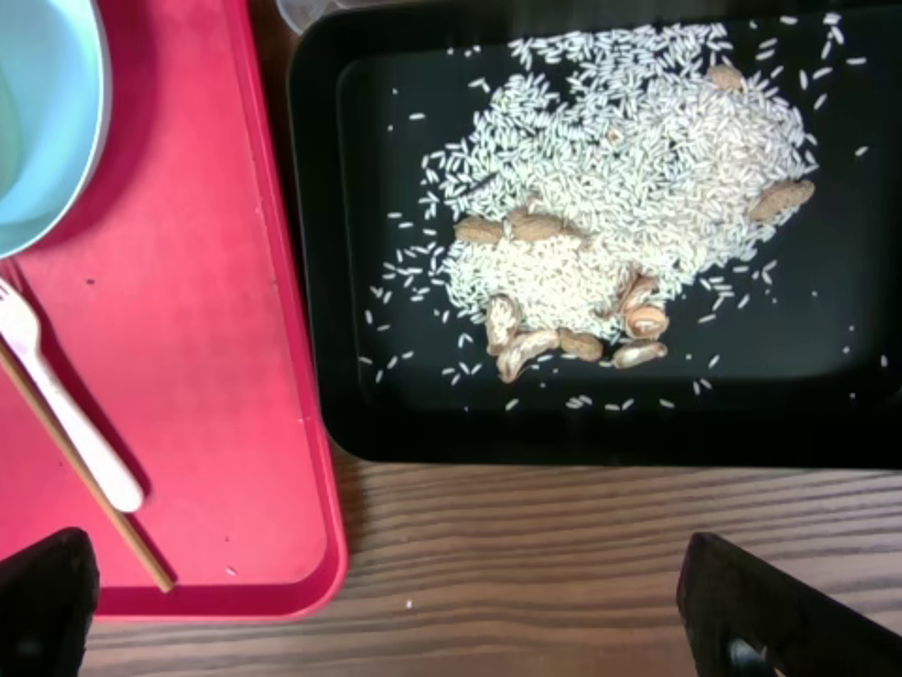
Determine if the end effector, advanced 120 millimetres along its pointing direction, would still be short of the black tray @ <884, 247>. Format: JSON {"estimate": true}
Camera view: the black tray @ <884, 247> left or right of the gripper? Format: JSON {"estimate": "right"}
